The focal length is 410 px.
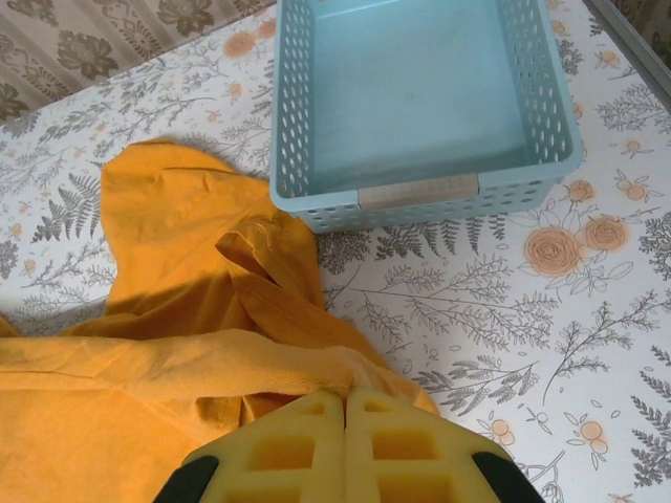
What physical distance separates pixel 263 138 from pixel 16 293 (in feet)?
1.026

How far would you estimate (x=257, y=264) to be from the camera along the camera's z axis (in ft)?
1.087

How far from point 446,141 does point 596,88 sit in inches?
5.37

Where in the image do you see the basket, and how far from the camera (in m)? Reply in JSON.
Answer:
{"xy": [419, 199], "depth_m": 0.275}

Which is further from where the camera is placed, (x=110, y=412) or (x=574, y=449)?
(x=110, y=412)

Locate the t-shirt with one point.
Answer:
[157,346]

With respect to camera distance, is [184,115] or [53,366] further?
[184,115]

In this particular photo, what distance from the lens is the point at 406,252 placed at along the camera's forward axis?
1.133 ft

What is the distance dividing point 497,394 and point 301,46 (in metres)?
0.357

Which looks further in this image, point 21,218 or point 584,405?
point 21,218

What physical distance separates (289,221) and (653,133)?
308mm

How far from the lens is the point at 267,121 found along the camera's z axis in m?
0.430

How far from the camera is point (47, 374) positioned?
12.64 inches

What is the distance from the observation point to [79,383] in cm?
31.9

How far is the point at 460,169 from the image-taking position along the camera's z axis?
0.356 metres

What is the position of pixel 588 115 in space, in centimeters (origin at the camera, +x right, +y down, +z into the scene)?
(21.4, -11.6, 34.7)

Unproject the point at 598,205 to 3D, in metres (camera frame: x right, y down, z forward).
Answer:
(0.205, -0.036, 0.320)

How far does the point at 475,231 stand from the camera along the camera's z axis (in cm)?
33.7

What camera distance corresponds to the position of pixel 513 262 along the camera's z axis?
1.053 ft
